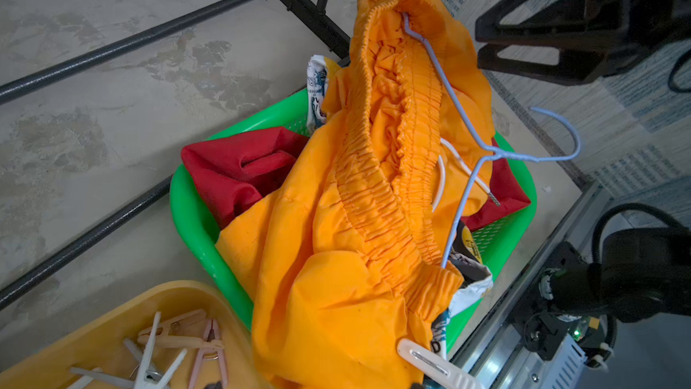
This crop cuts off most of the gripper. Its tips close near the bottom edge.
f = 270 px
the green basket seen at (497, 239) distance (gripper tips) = 0.271 m
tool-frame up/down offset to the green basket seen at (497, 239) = down 0.054 m
